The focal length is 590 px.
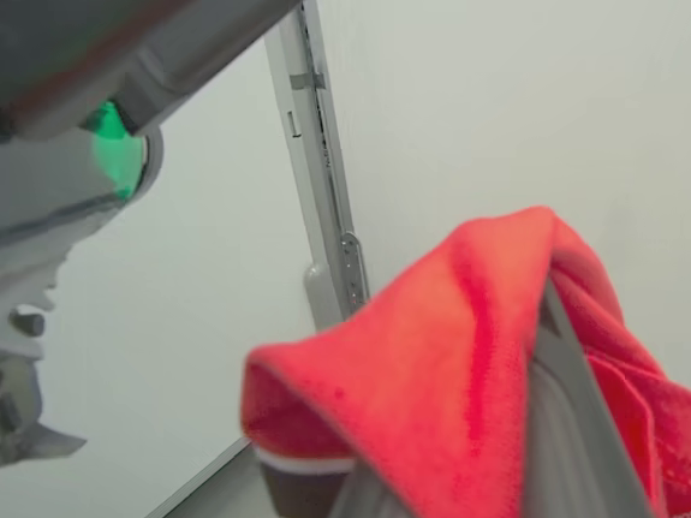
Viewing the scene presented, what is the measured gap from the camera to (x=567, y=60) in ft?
2.012

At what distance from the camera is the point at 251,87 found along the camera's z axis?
0.735 m

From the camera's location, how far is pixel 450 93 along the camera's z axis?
735 mm

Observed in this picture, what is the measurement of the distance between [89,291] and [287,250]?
25.3 cm

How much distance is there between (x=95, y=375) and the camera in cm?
67.2

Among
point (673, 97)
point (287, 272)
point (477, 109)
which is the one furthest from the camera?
point (287, 272)

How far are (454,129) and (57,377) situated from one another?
0.510 meters

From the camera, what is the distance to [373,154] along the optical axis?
86.8 centimetres

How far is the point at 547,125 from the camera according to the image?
26.20 inches

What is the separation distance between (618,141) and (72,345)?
1.980 feet

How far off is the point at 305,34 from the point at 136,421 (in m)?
0.519

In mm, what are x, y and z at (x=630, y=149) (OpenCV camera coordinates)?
(317, -120, 610)

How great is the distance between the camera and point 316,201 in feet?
3.060

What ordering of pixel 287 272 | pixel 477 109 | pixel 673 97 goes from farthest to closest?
pixel 287 272 > pixel 477 109 > pixel 673 97

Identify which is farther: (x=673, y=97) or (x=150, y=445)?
(x=150, y=445)

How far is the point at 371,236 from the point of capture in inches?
37.10

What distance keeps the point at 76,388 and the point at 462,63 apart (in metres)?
0.547

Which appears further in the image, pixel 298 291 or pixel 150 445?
pixel 298 291

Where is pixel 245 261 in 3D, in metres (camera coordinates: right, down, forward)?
(-0.119, 0.001, 0.780)

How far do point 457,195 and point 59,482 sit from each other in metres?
0.540

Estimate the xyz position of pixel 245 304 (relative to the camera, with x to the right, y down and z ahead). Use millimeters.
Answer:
(-120, 55, 794)

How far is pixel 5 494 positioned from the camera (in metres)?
0.632
